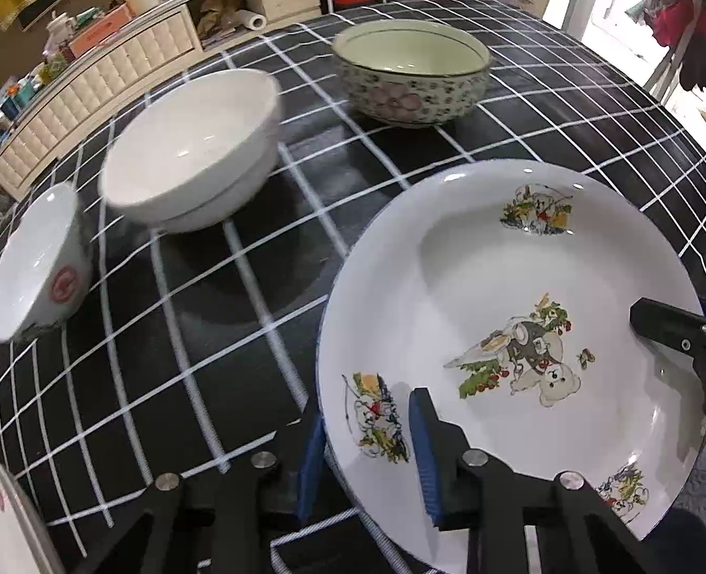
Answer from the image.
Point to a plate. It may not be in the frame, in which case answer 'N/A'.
column 495, row 300
